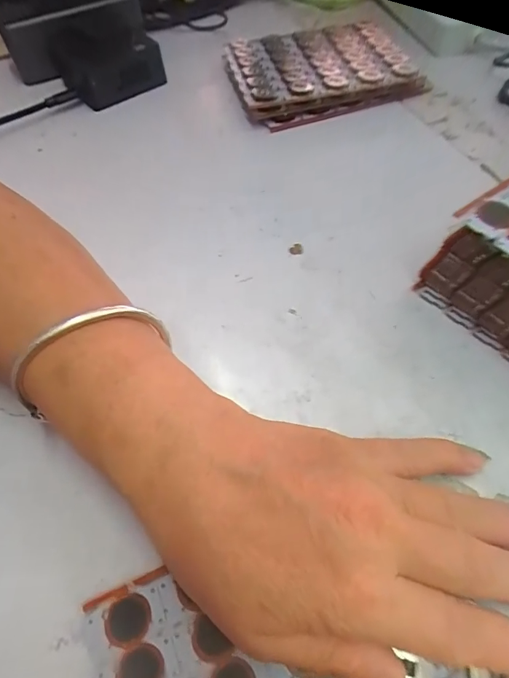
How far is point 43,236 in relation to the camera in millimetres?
196

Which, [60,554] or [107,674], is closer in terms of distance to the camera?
[107,674]

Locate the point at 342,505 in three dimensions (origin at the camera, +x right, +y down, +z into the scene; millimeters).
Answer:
(30, 57, 139)

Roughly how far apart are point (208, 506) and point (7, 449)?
4.90 inches

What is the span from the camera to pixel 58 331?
0.165 meters

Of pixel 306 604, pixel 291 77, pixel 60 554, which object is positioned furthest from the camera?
pixel 291 77

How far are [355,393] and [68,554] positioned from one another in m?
0.152

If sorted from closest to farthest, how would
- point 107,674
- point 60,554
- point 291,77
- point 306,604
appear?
point 306,604, point 107,674, point 60,554, point 291,77

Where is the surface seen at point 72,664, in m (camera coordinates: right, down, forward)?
(-0.070, 0.126, 0.157)

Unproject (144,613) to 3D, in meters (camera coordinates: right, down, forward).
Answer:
(-0.044, 0.110, 0.163)

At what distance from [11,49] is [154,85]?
12.1 centimetres

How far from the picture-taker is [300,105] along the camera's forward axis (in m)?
0.326

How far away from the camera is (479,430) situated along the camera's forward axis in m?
0.197

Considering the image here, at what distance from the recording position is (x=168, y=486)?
0.139 m

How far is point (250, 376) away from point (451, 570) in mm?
121

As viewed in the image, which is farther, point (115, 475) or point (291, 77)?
point (291, 77)

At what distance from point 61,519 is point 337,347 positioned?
0.158 metres

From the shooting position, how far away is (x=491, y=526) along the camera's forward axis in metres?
0.158

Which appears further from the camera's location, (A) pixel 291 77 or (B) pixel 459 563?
(A) pixel 291 77

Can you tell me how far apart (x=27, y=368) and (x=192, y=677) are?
135 millimetres

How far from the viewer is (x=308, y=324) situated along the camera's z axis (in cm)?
23.0

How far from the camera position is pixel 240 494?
14.1cm

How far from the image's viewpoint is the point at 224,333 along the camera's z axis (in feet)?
0.771
